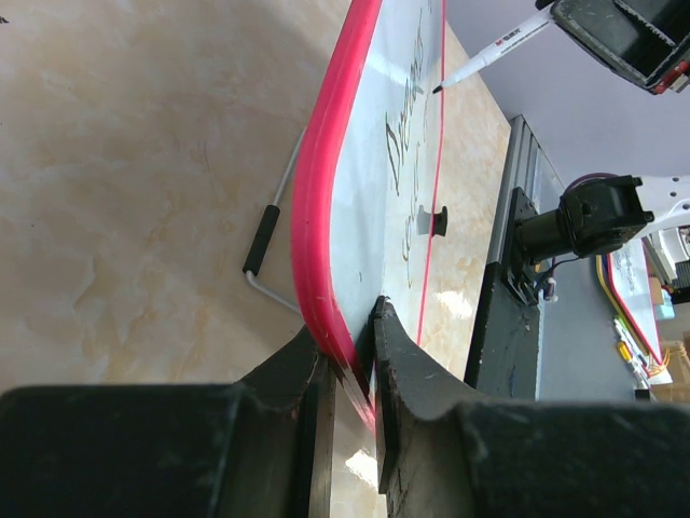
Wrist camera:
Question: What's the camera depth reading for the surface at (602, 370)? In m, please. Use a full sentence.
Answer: From the lens, the surface at (602, 370) is about 0.719 m away.

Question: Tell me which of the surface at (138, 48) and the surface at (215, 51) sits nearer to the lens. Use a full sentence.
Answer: Between the surface at (138, 48) and the surface at (215, 51), the lens is nearest to the surface at (138, 48).

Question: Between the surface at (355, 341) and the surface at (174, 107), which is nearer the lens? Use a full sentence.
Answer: Checking the surface at (174, 107) against the surface at (355, 341), the one with less depth is the surface at (355, 341).

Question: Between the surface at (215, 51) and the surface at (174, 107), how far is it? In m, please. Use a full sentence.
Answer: Between the surface at (174, 107) and the surface at (215, 51), the distance is 0.064 m.

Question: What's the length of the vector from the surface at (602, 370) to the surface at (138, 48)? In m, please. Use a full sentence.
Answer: The vector from the surface at (602, 370) to the surface at (138, 48) has a length of 0.798 m.

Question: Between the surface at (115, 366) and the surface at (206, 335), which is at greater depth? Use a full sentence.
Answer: Out of the surface at (115, 366) and the surface at (206, 335), the one further from the camera is the surface at (206, 335).

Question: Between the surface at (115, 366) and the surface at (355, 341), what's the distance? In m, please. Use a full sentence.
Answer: The vector from the surface at (115, 366) to the surface at (355, 341) has a length of 0.150 m.

